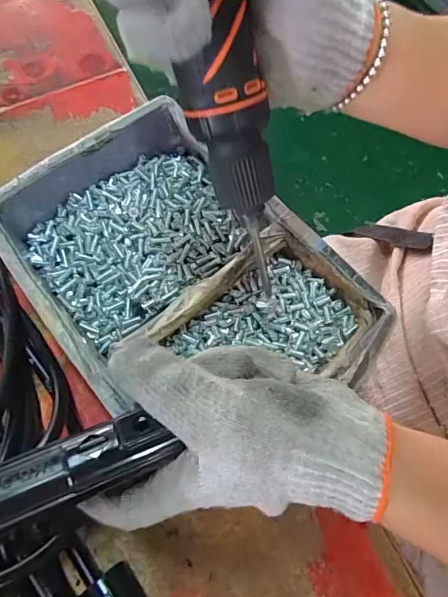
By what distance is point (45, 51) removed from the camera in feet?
1.55

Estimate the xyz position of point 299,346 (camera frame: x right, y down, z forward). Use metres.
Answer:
(0.052, 0.033, 0.300)

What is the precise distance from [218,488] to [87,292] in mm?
187

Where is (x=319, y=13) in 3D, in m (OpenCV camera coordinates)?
(0.041, -0.121, 0.183)

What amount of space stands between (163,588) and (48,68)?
0.48 meters

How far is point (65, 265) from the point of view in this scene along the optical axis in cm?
33.8

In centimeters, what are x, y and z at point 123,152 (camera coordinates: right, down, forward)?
(-8.5, -12.4, 37.8)

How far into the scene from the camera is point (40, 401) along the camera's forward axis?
12.82 inches

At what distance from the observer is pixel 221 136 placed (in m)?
0.20

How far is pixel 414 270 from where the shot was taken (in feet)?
1.23

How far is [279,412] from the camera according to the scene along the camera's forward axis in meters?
0.19

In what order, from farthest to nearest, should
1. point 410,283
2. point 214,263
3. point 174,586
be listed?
point 410,283 → point 214,263 → point 174,586

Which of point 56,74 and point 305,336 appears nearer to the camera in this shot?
point 305,336

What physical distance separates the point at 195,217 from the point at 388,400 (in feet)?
0.70

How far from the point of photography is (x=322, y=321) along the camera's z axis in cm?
30.6

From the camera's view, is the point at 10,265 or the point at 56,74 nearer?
the point at 10,265

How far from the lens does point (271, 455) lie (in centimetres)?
18.9

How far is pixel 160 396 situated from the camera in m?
0.20

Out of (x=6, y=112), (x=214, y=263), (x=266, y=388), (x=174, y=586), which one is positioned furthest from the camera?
(x=6, y=112)

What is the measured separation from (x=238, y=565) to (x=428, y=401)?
0.601 ft

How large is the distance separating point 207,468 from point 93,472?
5.1cm

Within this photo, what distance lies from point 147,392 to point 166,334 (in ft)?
0.30

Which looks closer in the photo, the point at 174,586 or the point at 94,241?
the point at 174,586
